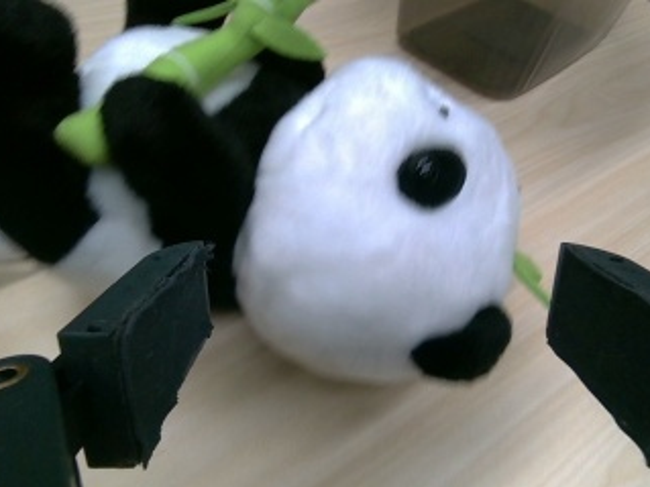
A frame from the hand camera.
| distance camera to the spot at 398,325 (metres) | 0.140 |
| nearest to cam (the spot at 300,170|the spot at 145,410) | spot at 145,410 |
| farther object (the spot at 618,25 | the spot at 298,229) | spot at 618,25 |
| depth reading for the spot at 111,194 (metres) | 0.156 |
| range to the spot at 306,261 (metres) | 0.138 |
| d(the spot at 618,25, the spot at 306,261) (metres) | 0.506 |
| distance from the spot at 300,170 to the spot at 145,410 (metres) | 0.088 |
